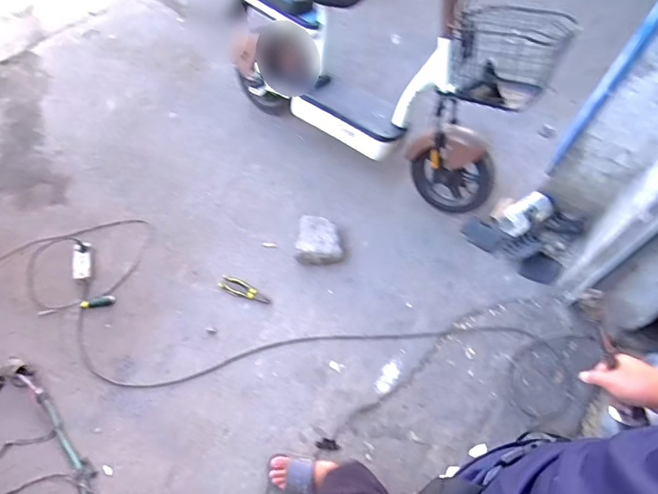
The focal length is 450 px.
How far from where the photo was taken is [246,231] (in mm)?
1795

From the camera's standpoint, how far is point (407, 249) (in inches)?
70.17

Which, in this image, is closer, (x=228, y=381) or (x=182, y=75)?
(x=228, y=381)

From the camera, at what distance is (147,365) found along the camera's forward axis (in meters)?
1.463

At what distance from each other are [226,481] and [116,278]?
812 mm

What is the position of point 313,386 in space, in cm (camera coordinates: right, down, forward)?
(-5.2, 45.6, 145.8)

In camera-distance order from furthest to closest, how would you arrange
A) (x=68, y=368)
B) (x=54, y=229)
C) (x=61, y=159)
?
(x=61, y=159), (x=54, y=229), (x=68, y=368)

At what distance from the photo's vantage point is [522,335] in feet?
5.226

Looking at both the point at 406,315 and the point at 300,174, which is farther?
the point at 300,174

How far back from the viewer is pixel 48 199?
1805mm

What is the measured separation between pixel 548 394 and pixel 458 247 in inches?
24.06

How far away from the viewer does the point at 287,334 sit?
154.3 centimetres

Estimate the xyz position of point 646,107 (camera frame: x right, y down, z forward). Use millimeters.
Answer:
(1018, -449, 1455)

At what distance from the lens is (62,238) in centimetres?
166.3

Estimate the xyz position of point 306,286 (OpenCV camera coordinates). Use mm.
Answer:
(-83, 146, 1663)

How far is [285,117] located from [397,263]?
96.5cm

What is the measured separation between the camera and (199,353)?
1489 mm

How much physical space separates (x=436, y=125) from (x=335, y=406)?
1.095m

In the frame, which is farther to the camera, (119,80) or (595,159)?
(119,80)

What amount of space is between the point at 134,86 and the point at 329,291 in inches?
63.97

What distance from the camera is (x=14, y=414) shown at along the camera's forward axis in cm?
131.9

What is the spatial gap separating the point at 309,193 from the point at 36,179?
3.846 ft

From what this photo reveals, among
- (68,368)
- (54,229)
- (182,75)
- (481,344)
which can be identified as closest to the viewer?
(68,368)
